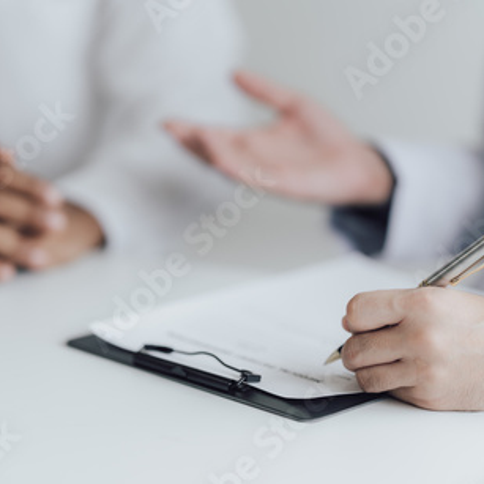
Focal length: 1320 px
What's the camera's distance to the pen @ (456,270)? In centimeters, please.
79.6
